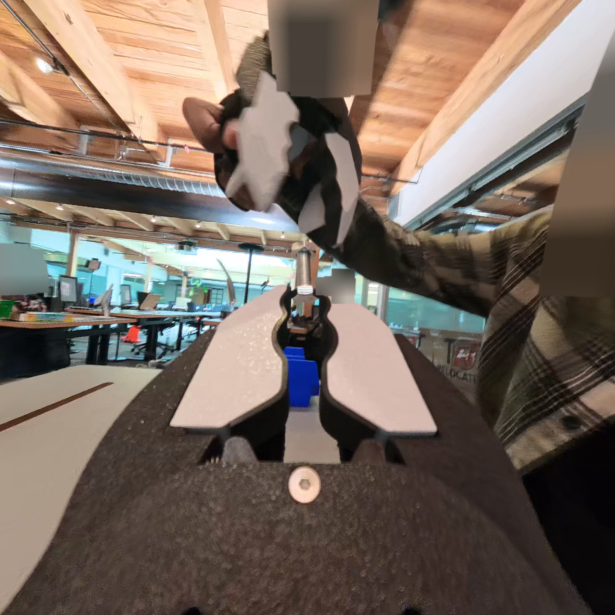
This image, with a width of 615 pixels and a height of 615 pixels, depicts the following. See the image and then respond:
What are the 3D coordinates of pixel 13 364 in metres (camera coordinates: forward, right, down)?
(2.229, -2.542, 0.494)

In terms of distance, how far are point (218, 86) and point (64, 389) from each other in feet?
9.997

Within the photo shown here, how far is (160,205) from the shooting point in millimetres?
4214

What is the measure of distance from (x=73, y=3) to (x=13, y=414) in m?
3.544

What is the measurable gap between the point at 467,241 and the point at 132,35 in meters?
3.725

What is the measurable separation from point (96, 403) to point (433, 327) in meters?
3.822

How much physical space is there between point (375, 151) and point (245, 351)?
4399 millimetres

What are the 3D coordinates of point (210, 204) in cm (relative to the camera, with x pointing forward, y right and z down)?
(425.9, -159.4, -169.4)

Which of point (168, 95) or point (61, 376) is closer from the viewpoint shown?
point (61, 376)

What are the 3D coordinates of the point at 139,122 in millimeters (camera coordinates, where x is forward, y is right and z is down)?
(3237, -2104, -2325)

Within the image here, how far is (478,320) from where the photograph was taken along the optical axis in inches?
121.24

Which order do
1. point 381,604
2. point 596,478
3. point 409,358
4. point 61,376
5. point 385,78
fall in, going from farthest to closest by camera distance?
point 385,78
point 61,376
point 596,478
point 409,358
point 381,604

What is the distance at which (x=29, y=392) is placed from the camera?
19.52 inches

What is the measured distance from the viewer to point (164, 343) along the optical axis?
4.653 metres

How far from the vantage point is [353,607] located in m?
0.037

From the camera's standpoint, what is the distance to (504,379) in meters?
0.321

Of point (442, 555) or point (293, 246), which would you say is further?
point (293, 246)

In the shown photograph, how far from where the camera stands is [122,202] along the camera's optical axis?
4172mm

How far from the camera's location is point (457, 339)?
3000 mm

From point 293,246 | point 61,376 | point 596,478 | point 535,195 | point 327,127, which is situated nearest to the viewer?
point 293,246

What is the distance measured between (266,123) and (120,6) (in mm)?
3593

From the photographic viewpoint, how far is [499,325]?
336 millimetres

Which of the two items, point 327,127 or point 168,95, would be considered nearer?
point 327,127
